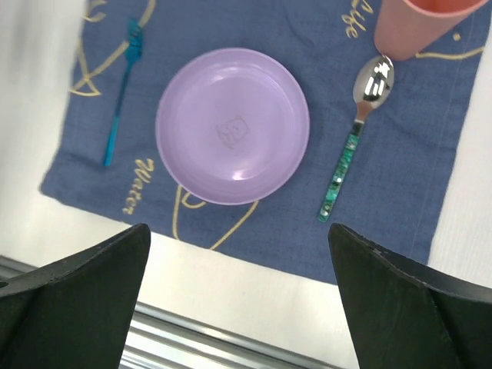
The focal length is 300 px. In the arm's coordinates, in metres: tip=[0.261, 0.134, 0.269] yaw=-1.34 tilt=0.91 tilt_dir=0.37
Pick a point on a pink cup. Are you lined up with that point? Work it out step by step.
Pink cup: pixel (410, 24)
Spot straight below the gripper: (273, 207)
Gap right in the image ≈ 0.137 m
Gap up in the image ≈ 0.179 m
Image right, in the arm's axes = (cos(yaw), sin(yaw)) = (cos(-1.34), sin(-1.34)) = (0.229, -0.973)
Image up, in the arm's axes = (-sin(yaw), cos(yaw)) = (0.973, 0.229)
Move = gap right × image right + gap up × image up = 0.137 × (0.229, -0.973) + 0.179 × (0.973, 0.229) = (0.206, -0.092) m
Goal = tip + move = (0.261, 0.134) + (0.206, -0.092) = (0.467, 0.042) m
Length of the move = √(0.206² + (-0.092)²) = 0.226 m
Lined up (within 0.02 m)? 0.226 ≥ 0.02, so no
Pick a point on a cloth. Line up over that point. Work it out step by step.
Cloth: pixel (392, 194)
Spot straight below the gripper: (273, 207)
Gap right in the image ≈ 0.149 m
Gap up in the image ≈ 0.019 m
Image right, in the arm's axes = (cos(yaw), sin(yaw)) = (cos(-1.34), sin(-1.34)) = (0.229, -0.973)
Image up, in the arm's axes = (-sin(yaw), cos(yaw)) = (0.973, 0.229)
Move = gap right × image right + gap up × image up = 0.149 × (0.229, -0.973) + 0.019 × (0.973, 0.229) = (0.053, -0.141) m
Goal = tip + move = (0.261, 0.134) + (0.053, -0.141) = (0.314, -0.007) m
Length of the move = √(0.053² + (-0.141)²) = 0.151 m
Lined up before moving (within 0.02 m)? 0.151 ≥ 0.02, so no
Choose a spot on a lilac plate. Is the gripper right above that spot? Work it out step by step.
Lilac plate: pixel (233, 119)
Spot straight below the gripper: (273, 207)
Gap right in the image ≈ -0.055 m
Gap up in the image ≈ 0.118 m
Image right, in the arm's axes = (cos(yaw), sin(yaw)) = (cos(-1.34), sin(-1.34)) = (0.229, -0.973)
Image up, in the arm's axes = (-sin(yaw), cos(yaw)) = (0.973, 0.229)
Move = gap right × image right + gap up × image up = -0.055 × (0.229, -0.973) + 0.118 × (0.973, 0.229) = (0.102, 0.081) m
Goal = tip + move = (0.261, 0.134) + (0.102, 0.081) = (0.363, 0.215) m
Length of the move = √(0.102² + 0.081²) = 0.130 m
Lined up (within 0.02 m)? 0.130 ≥ 0.02, so no
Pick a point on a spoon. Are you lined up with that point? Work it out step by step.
Spoon: pixel (374, 80)
Spot straight below the gripper: (273, 207)
Gap right in the image ≈ 0.120 m
Gap up in the image ≈ 0.154 m
Image right, in the arm's axes = (cos(yaw), sin(yaw)) = (cos(-1.34), sin(-1.34)) = (0.229, -0.973)
Image up, in the arm's axes = (-sin(yaw), cos(yaw)) = (0.973, 0.229)
Move = gap right × image right + gap up × image up = 0.120 × (0.229, -0.973) + 0.154 × (0.973, 0.229) = (0.177, -0.081) m
Goal = tip + move = (0.261, 0.134) + (0.177, -0.081) = (0.438, 0.053) m
Length of the move = √(0.177² + (-0.081)²) = 0.195 m
Lined up (within 0.02 m)? 0.195 ≥ 0.02, so no
